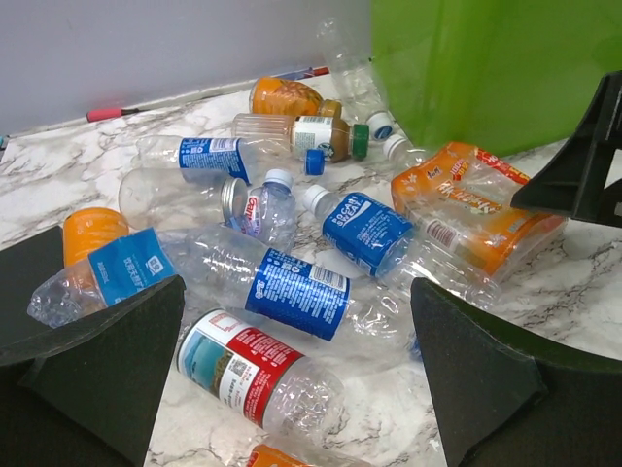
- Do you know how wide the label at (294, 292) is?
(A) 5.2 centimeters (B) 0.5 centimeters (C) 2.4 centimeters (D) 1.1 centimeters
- (A)
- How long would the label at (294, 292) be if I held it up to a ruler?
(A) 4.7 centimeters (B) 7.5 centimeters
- (B)
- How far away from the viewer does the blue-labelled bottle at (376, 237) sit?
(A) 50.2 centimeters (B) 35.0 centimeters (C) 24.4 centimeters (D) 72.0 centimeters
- (B)
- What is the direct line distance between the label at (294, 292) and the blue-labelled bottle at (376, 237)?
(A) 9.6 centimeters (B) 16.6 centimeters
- (A)
